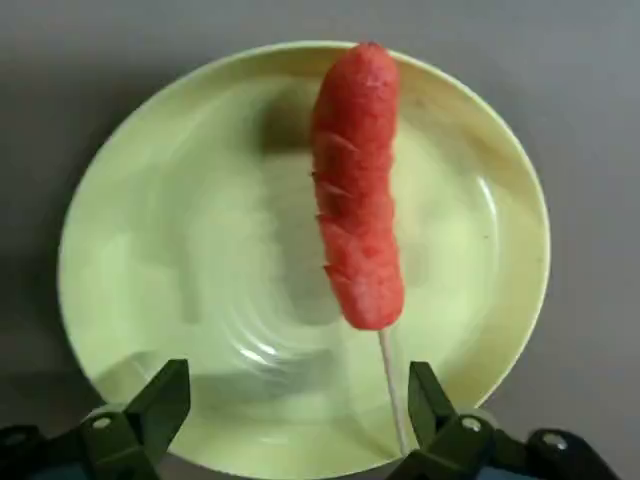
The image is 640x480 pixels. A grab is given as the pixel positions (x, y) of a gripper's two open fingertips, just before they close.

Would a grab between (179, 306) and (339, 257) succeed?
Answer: No

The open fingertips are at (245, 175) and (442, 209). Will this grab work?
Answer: Yes

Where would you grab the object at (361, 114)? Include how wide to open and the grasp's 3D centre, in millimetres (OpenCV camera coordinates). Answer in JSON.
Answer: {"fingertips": [[282, 205], [409, 185]], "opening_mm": 48, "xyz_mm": [9, -19, 143]}

